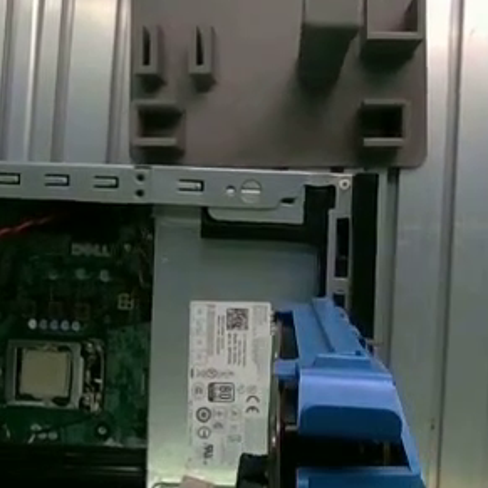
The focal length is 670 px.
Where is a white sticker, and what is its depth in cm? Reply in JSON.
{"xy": [230, 342], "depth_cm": 30.7}
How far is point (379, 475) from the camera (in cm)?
11.0
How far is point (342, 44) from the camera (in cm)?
36.5
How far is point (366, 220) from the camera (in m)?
0.297
